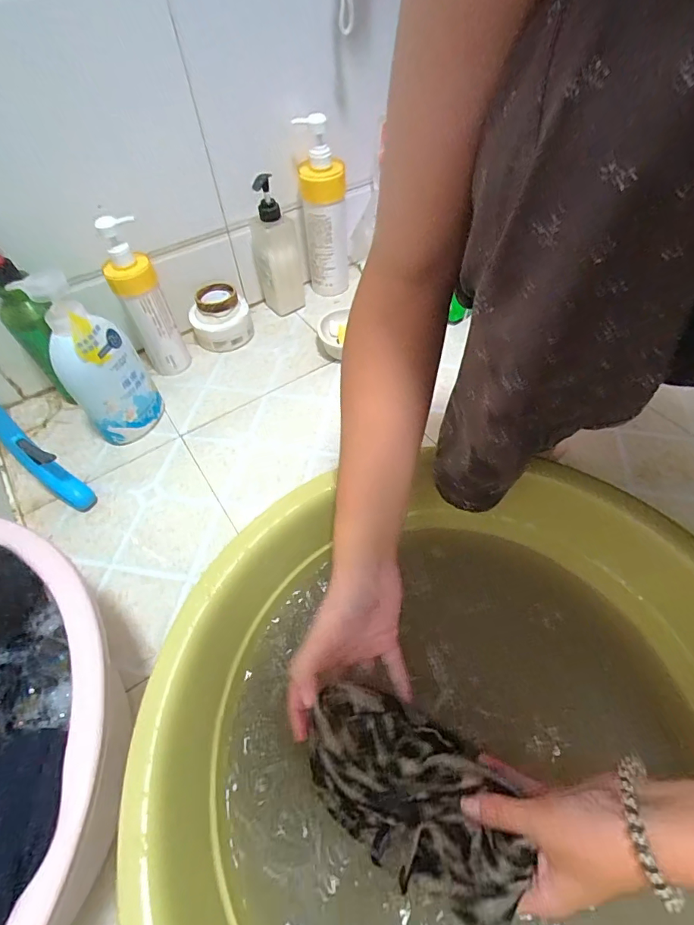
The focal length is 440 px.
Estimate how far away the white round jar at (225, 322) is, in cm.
78.1
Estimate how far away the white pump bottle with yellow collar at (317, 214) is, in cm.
79.2
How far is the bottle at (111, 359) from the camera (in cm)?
58.6
